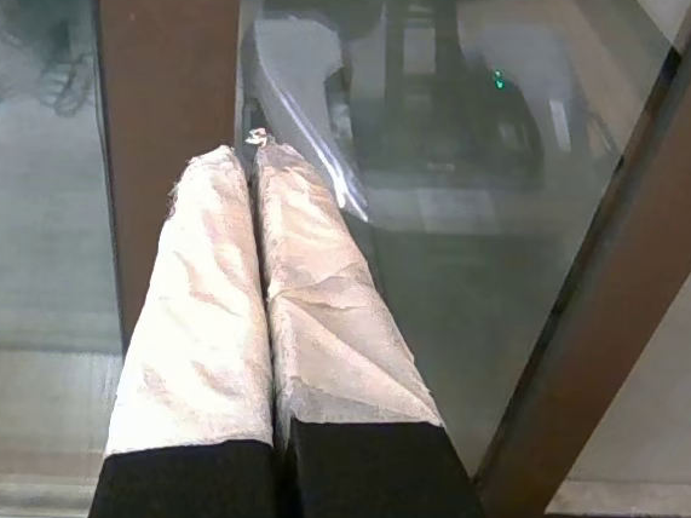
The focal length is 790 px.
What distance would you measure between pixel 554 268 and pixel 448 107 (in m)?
0.21

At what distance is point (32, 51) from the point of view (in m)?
0.47

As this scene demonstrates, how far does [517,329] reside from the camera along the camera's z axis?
0.79 metres

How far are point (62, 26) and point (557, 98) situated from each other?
1.148ft

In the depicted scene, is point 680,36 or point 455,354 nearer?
point 680,36

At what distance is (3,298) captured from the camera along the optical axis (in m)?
0.65

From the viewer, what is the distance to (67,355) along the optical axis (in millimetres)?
720

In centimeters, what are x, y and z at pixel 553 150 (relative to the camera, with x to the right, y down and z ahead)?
(15.1, -8.3, 63.1)

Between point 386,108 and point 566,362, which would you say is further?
point 566,362

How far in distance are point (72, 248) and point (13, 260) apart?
5.3 centimetres

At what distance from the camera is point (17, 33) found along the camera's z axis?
465 millimetres

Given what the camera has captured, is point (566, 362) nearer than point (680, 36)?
No

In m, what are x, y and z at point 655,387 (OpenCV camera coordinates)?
(0.308, 0.130, 0.894)

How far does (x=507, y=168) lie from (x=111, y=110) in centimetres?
30.9

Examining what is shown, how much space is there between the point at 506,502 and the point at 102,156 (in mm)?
729

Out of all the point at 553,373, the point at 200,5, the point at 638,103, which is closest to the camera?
the point at 200,5

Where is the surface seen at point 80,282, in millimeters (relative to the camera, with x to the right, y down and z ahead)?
(-226, 21, 645)

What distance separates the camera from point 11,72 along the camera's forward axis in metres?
0.48

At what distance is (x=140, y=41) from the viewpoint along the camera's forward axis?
45.2 cm

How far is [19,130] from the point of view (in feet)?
1.71

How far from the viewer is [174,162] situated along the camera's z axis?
525 mm

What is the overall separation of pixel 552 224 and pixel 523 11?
20.7 cm

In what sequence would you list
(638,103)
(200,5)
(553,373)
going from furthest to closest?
(553,373) > (638,103) > (200,5)
